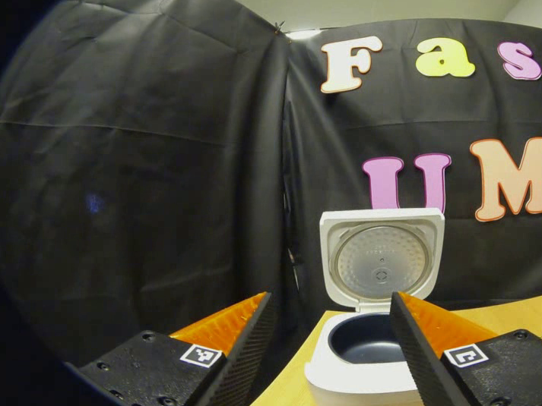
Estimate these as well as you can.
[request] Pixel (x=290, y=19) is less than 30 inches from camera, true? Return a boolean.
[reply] false
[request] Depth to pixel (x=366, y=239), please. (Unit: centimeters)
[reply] 45.3 centimeters
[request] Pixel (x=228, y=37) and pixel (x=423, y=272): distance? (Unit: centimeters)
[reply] 101.2 centimeters
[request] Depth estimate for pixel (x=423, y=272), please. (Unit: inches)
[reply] 16.4 inches
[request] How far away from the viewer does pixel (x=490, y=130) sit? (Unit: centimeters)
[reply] 52.4 centimeters
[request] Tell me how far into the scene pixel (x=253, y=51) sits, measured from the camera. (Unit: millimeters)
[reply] 818 millimeters
